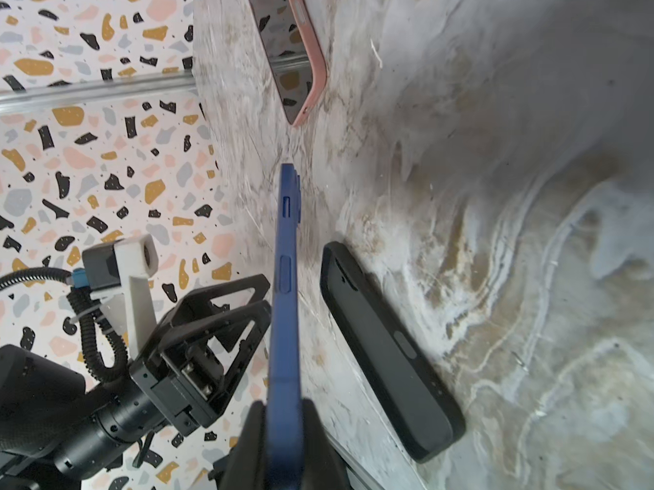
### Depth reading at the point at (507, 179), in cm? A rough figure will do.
14

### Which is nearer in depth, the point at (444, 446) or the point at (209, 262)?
point at (444, 446)

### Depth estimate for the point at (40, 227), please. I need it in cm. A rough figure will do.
65

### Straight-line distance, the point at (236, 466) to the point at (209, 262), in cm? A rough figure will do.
77

